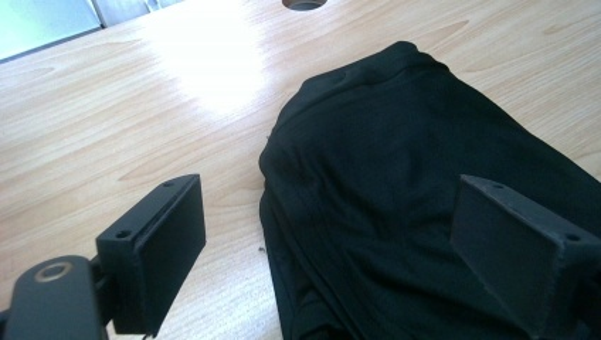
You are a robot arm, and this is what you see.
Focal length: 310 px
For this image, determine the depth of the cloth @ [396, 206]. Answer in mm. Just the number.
159
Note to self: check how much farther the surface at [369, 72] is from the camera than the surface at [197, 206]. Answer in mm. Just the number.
94
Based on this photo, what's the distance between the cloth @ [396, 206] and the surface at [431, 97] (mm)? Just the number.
74
